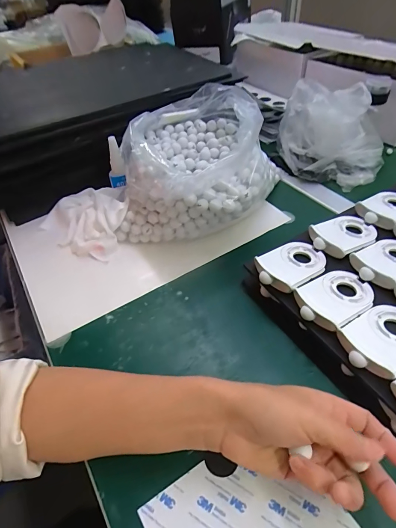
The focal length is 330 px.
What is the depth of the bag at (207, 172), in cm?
50.3
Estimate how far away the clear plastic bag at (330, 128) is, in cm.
57.9
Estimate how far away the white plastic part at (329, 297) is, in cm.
35.0
